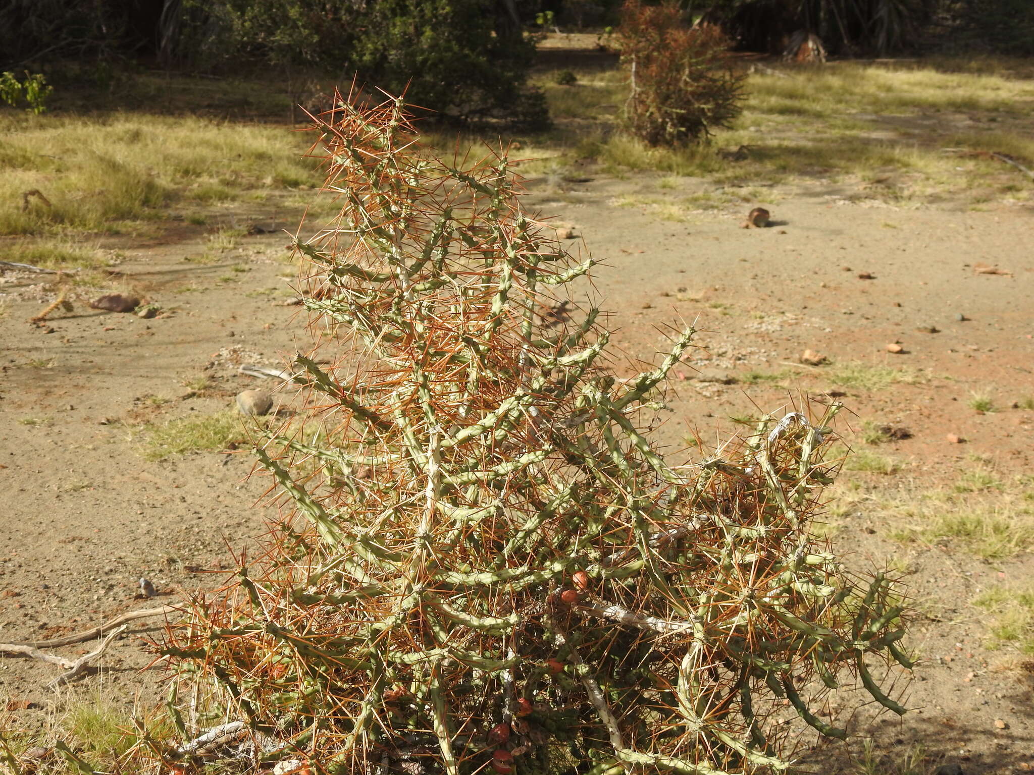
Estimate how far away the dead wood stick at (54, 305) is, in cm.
610.5
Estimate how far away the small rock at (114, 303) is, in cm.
623.4
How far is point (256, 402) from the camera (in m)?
4.771
